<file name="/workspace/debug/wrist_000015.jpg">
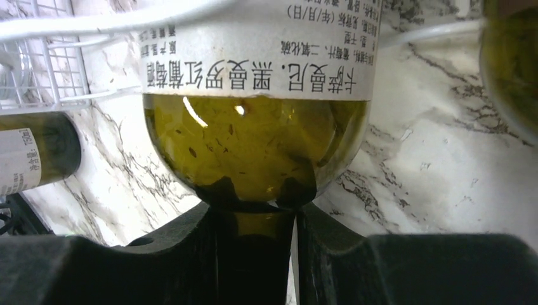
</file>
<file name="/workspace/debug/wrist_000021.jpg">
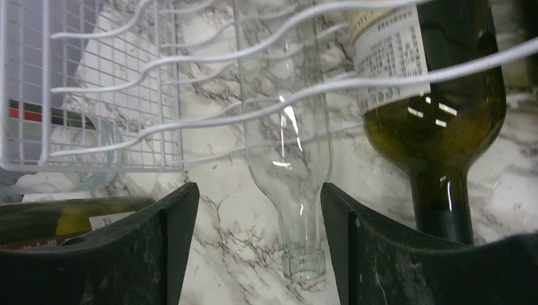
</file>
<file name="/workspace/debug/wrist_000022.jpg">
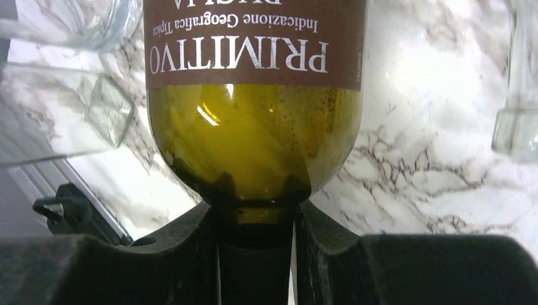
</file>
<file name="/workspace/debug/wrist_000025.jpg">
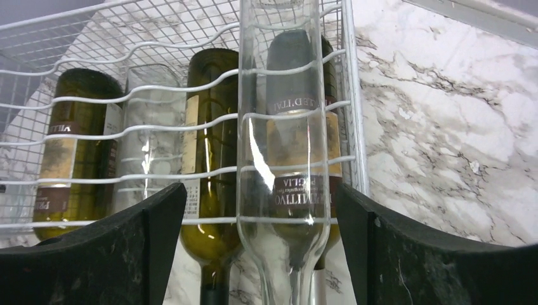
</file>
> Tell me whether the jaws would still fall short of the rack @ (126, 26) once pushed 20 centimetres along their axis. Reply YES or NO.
YES
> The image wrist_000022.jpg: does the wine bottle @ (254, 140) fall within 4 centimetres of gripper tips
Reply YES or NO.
NO
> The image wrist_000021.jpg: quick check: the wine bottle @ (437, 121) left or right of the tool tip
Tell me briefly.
Confirmed: right.
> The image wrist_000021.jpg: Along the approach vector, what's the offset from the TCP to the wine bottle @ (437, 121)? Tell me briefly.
Roughly 2.1 centimetres ahead of the tips.
